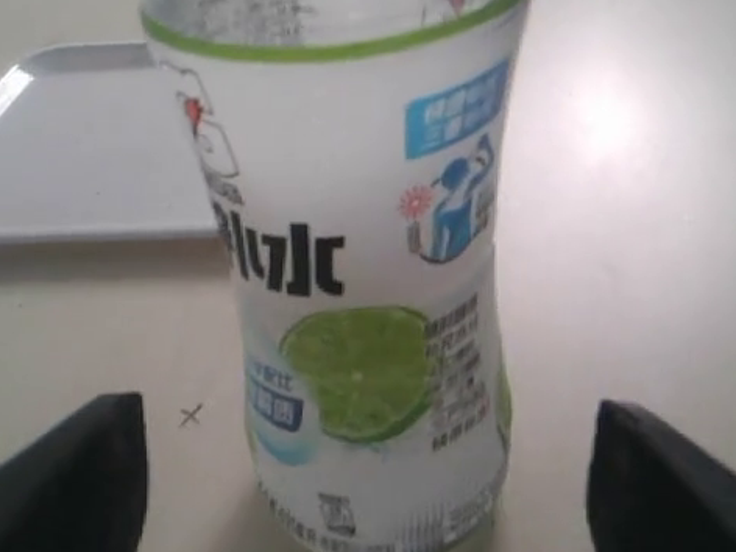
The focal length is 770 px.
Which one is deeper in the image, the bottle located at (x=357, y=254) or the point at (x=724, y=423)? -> The point at (x=724, y=423).
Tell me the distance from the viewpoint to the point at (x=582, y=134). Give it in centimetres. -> 35.6 cm.
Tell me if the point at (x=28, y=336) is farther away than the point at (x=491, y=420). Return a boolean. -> True
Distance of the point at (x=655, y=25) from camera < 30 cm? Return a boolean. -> False
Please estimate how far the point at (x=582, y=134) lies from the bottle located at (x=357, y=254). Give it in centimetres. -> 24.9 cm.
